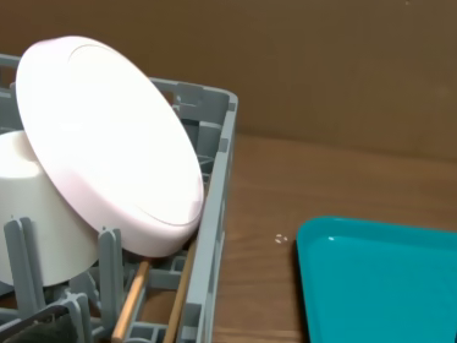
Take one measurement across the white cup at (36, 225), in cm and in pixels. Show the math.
True span ≈ 9.9 cm
Edges: (18, 132), (48, 284)
Apparent span = sqrt((48 - 18)^2 + (284 - 132)^2) = 155 px
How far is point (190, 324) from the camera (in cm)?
17.9
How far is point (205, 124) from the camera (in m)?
0.46
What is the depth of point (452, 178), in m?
0.60
